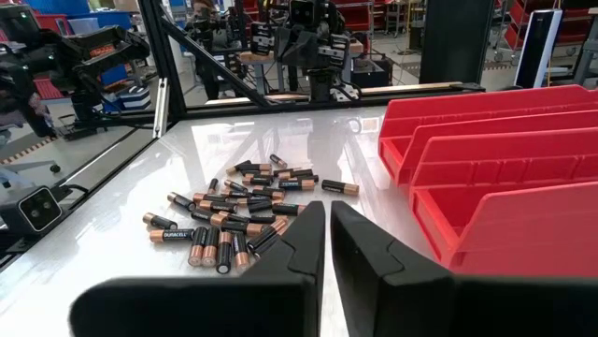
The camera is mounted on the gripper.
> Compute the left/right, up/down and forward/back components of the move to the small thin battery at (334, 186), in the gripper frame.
right by 3.8 cm, then down by 10.9 cm, then forward by 26.7 cm
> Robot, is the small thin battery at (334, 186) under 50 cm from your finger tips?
yes
